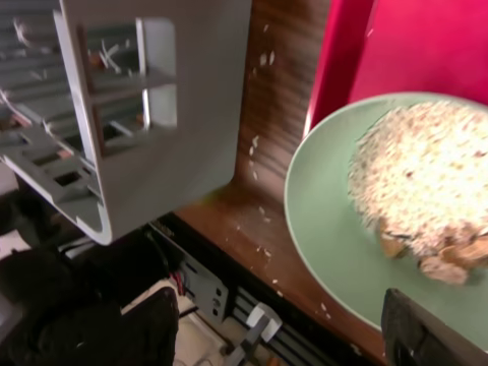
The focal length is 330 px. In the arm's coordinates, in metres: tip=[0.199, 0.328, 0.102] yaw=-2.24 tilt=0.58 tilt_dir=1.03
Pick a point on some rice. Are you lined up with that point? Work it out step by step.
Rice: pixel (443, 162)
Where the gripper would land: (391, 167)
Gap right in the image ≈ 0.023 m
Gap up in the image ≈ 0.010 m
Image right, in the arm's axes = (cos(yaw), sin(yaw)) = (cos(-2.24), sin(-2.24)) = (-0.620, -0.784)
Image up, in the arm's axes = (-sin(yaw), cos(yaw)) = (0.784, -0.620)
Move = gap right × image right + gap up × image up = 0.023 × (-0.620, -0.784) + 0.010 × (0.784, -0.620) = (-0.006, -0.024) m
New position = tip + move = (0.199, 0.328) + (-0.006, -0.024) = (0.193, 0.304) m
Length of the move = √((-0.006)² + (-0.024)²) = 0.025 m
Lined up (within 0.02 m)? 0.025 ≥ 0.02, so no
